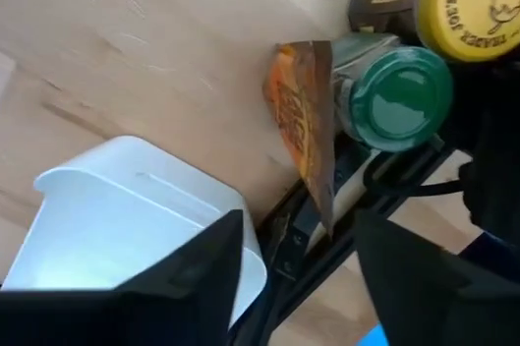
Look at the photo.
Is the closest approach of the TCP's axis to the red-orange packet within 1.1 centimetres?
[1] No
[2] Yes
1

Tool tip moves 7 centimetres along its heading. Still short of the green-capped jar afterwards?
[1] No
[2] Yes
1

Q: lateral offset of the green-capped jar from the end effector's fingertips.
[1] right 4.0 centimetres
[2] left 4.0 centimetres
1

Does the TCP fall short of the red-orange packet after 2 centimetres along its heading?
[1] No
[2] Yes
2

